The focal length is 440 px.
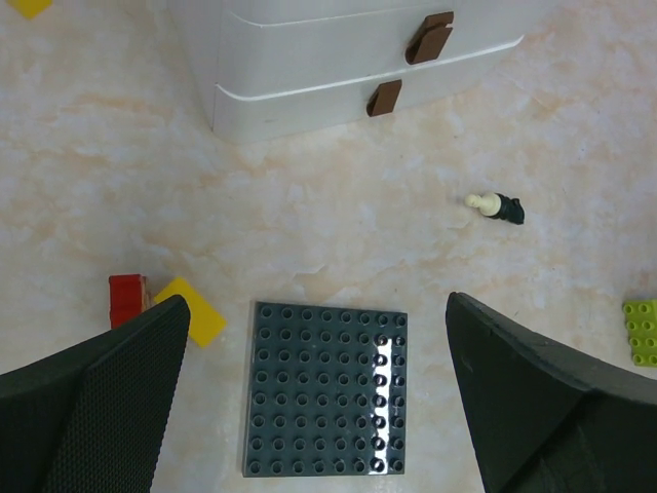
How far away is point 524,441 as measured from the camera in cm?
9.5

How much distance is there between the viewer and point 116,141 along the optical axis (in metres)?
0.34

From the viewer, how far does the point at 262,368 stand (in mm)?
334

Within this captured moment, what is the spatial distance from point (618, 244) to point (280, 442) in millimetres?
392

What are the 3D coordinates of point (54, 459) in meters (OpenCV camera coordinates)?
(-0.045, 0.035, 0.071)

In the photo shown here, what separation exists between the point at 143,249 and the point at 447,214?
10.46 inches

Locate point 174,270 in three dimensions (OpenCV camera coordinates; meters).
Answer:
(-0.119, 0.018, 0.338)

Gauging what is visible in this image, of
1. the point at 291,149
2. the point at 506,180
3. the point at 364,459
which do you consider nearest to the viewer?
the point at 364,459

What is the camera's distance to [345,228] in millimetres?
384

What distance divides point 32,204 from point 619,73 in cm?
60.8

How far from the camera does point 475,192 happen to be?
1.403 ft

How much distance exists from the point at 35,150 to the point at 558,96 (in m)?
0.50

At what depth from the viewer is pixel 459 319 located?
136 millimetres

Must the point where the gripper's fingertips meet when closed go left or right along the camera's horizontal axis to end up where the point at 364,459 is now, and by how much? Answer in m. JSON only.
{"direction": "right", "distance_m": 0.032}

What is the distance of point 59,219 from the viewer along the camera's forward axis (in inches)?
12.67

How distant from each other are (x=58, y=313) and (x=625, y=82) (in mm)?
617

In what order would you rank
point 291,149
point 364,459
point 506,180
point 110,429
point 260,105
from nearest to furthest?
point 110,429
point 260,105
point 364,459
point 291,149
point 506,180

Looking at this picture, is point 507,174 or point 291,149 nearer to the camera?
point 291,149

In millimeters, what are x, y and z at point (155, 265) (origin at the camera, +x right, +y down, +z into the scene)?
(-132, 14, 335)

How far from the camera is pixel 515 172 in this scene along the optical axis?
44.5cm

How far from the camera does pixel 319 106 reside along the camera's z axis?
0.34 metres

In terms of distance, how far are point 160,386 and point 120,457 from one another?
0.085 feet

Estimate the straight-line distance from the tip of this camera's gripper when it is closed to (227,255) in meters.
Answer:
0.22

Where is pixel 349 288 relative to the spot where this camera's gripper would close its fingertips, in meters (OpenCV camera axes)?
(0.021, 0.016, 0.226)

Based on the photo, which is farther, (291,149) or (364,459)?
(291,149)

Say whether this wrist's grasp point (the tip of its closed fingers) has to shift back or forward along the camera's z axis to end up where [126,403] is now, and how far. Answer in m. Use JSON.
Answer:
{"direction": "back", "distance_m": 0.051}

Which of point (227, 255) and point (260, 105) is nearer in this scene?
point (260, 105)
